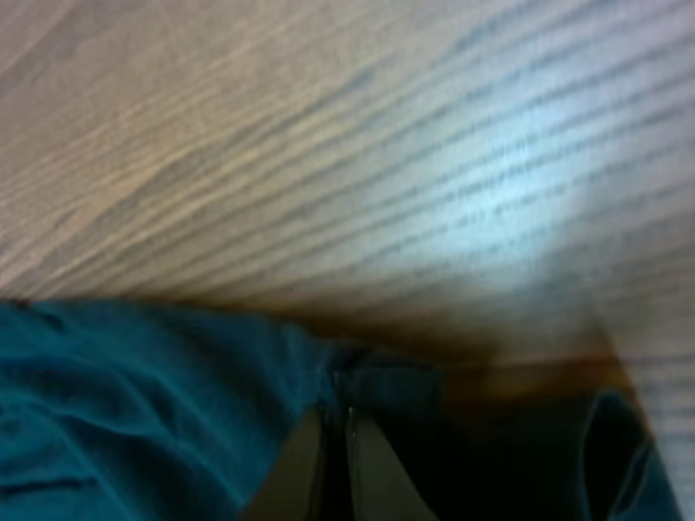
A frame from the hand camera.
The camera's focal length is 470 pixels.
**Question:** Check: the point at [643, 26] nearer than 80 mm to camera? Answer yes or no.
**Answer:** no

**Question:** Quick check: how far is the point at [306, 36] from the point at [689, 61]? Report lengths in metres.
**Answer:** roughly 0.133 m

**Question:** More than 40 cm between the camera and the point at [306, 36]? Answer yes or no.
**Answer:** no

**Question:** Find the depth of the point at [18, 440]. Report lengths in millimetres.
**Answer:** It's 300 mm away.

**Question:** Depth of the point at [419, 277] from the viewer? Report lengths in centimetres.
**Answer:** Its depth is about 18.2 cm.

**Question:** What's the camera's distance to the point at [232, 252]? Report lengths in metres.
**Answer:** Roughly 0.219 m from the viewpoint.

